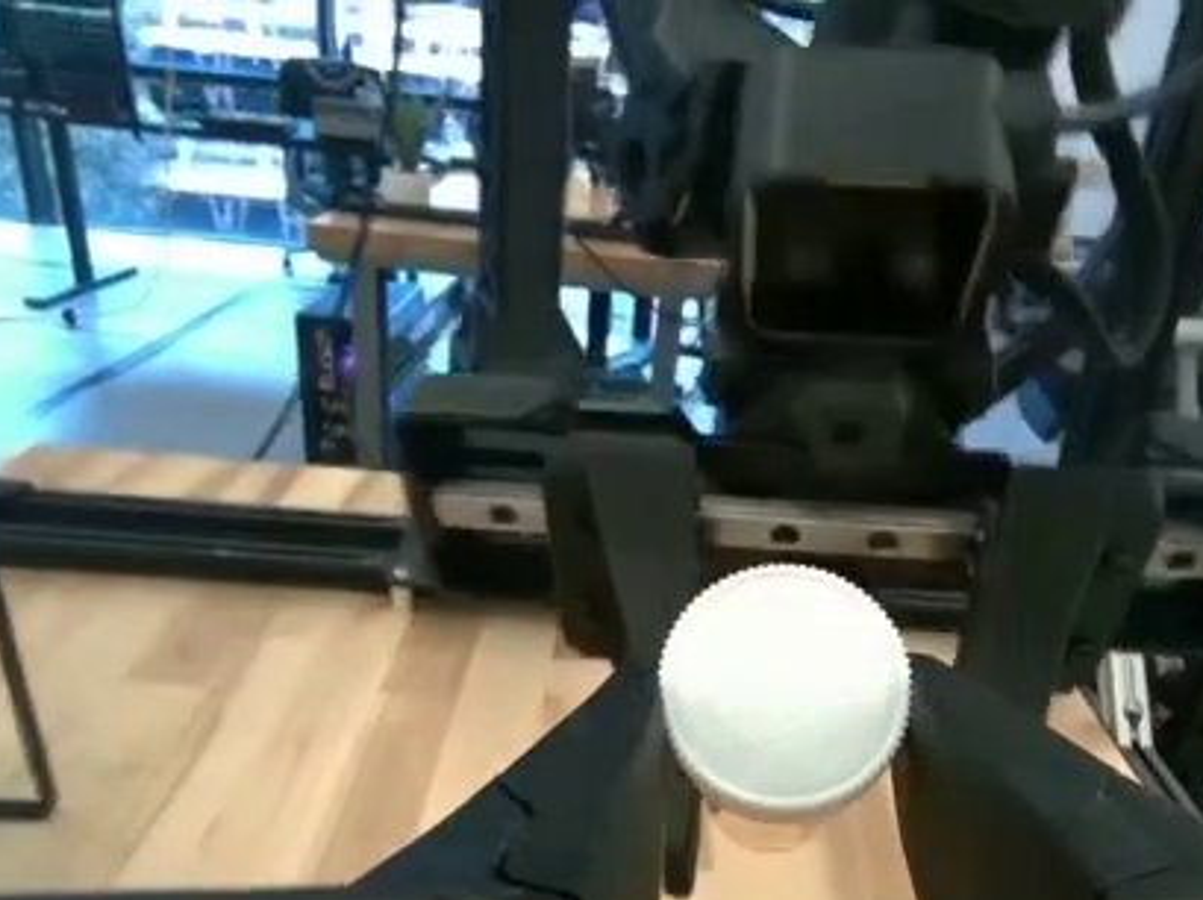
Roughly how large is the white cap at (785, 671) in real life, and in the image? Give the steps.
Real size ≈ 2.7 cm
Edge pixels: (785, 566), (785, 819)
Size in the image = 819 − 566 = 253 px
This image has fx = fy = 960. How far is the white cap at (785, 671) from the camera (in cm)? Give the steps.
Distance = focal length × real size / size in the image = 960 × 2.7 / 253 = 10.2 cm
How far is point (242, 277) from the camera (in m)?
4.25
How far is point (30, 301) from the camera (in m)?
3.67
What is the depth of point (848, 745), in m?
0.10
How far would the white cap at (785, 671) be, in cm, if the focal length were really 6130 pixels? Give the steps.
Distance = focal length × real size / size in the image = 6130 × 2.7 / 253 = 65.4 cm
